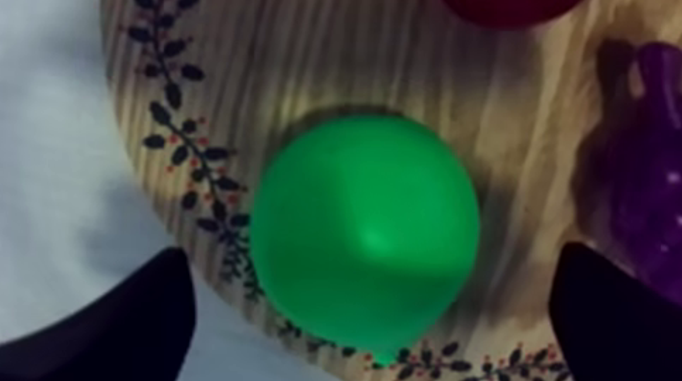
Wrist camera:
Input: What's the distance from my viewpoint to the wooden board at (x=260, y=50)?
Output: Looks like 6.8in.
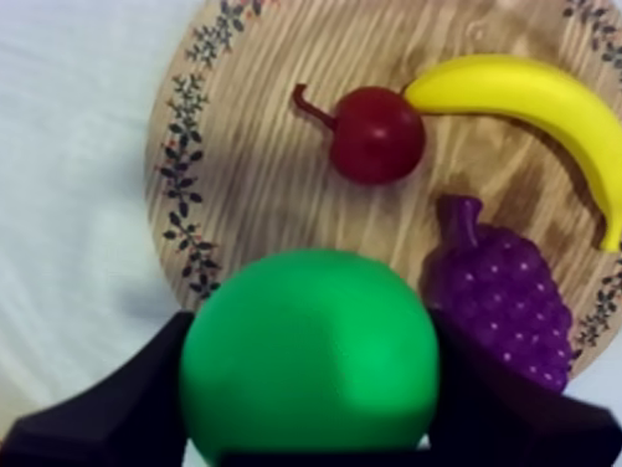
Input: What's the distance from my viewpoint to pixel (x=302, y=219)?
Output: Looks like 10.9in.
